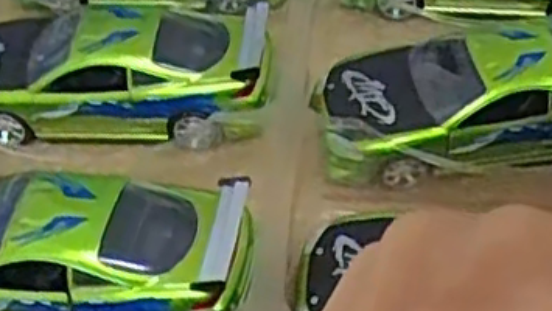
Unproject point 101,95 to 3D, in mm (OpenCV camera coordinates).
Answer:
(-66, -23, 345)

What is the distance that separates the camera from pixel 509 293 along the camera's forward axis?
0.131 meters

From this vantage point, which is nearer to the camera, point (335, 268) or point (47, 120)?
point (335, 268)

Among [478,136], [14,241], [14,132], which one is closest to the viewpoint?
[14,241]

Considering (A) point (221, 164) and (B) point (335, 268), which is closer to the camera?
(B) point (335, 268)

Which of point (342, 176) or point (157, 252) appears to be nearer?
point (157, 252)

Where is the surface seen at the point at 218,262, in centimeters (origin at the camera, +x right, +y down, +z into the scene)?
(-1.8, 3.3, 28.1)

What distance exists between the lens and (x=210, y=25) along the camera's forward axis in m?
0.365

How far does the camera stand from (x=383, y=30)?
0.397m

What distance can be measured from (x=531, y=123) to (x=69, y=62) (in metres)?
0.173

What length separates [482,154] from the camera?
33.1 centimetres

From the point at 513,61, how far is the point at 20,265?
7.26 inches

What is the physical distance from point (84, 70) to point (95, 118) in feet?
0.064

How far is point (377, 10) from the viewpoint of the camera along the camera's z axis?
1.299 feet

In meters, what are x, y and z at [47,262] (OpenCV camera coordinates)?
(-0.071, 0.033, 0.285)

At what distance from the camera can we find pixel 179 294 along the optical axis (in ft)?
0.911

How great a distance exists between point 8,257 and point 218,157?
0.096 meters

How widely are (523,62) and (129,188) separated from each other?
14.7 cm

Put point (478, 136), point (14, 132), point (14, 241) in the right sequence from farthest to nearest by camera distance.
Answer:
point (14, 132), point (478, 136), point (14, 241)

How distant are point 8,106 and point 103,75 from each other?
0.040 meters

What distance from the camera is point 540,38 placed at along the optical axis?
0.335m

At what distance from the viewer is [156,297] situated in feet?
0.919

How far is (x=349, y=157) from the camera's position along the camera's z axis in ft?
1.082
